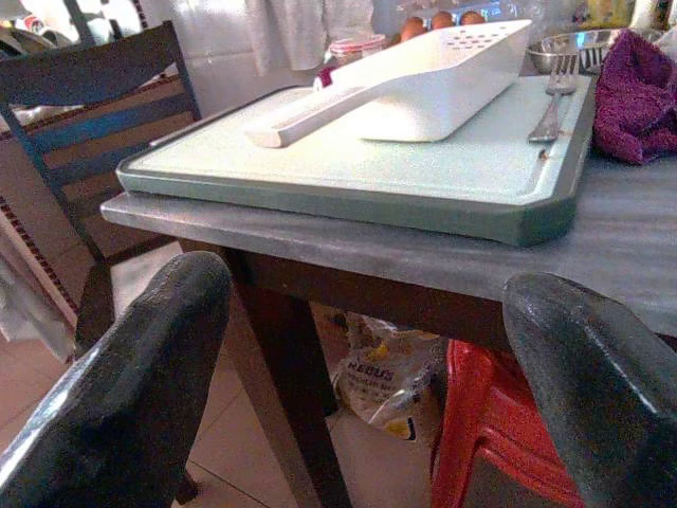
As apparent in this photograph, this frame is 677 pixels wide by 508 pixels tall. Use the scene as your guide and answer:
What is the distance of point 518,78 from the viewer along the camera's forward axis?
1.338 feet

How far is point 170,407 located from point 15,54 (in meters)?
1.184

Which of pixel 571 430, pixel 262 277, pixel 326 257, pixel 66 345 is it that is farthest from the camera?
pixel 66 345

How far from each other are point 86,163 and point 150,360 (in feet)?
3.255

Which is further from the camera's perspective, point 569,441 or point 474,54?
point 474,54

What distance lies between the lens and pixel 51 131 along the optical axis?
0.852 metres

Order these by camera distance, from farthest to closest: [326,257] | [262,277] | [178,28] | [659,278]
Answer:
1. [178,28]
2. [262,277]
3. [326,257]
4. [659,278]

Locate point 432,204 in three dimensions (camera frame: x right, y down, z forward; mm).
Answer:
(49, -25, 234)

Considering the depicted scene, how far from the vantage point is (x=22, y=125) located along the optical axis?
2.761 feet

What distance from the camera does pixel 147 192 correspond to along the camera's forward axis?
374 millimetres

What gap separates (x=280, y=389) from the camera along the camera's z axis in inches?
18.93

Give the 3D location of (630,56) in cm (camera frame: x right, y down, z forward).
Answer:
(20.7, -14.0, 30.7)

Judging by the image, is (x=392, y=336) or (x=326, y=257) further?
(x=392, y=336)

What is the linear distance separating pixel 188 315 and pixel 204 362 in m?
0.015

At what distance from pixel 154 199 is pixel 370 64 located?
0.209 m

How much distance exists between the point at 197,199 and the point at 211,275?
272 millimetres

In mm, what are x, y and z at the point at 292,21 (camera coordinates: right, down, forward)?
(-105, -476, 886)

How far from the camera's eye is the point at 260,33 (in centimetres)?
91.7

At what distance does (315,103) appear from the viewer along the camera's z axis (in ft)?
0.813

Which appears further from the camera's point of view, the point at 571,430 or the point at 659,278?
the point at 659,278

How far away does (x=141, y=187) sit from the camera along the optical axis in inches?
14.74

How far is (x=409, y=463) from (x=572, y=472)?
2.970 ft

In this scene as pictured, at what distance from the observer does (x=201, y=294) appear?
0.082m
